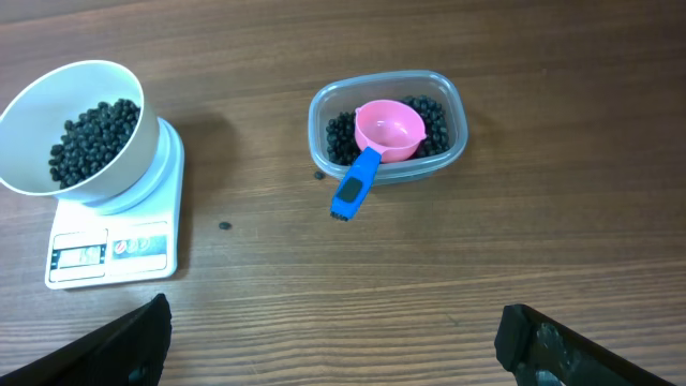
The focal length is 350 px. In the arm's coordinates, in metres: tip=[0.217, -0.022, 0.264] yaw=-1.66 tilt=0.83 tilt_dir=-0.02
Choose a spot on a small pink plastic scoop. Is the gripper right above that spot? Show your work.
Small pink plastic scoop: pixel (389, 123)
Spot straight below the gripper: (361, 333)
Error right in the image ≈ 0.037 m
Error up in the image ≈ 0.225 m
Image right, in the arm's axes = (cos(yaw), sin(yaw)) = (cos(-1.66), sin(-1.66)) = (-0.089, -0.996)
Image up, in the arm's axes = (-sin(yaw), cos(yaw)) = (0.996, -0.089)
Move = error right * image right + error up * image up = 0.037 * (-0.089, -0.996) + 0.225 * (0.996, -0.089) = (0.221, -0.057) m
Target = tip + move = (0.217, -0.022) + (0.221, -0.057) = (0.438, -0.079) m
Length of the move = sqrt(0.221^2 + (-0.057)^2) = 0.228 m
Lined up (within 0.02 m)? 0.228 >= 0.02, so no
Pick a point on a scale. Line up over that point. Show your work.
Scale: pixel (115, 234)
Spot straight below the gripper: (361, 333)
Error right in the image ≈ -0.280 m
Error up in the image ≈ 0.103 m
Image right, in the arm's axes = (cos(yaw), sin(yaw)) = (cos(-1.66), sin(-1.66)) = (-0.089, -0.996)
Image up, in the arm's axes = (-sin(yaw), cos(yaw)) = (0.996, -0.089)
Move = error right * image right + error up * image up = -0.280 * (-0.089, -0.996) + 0.103 * (0.996, -0.089) = (0.128, 0.270) m
Target = tip + move = (0.217, -0.022) + (0.128, 0.270) = (0.345, 0.248) m
Length of the move = sqrt(0.128^2 + 0.270^2) = 0.299 m
Lined up to begin with (within 0.02 m)? 0.299 >= 0.02, so no
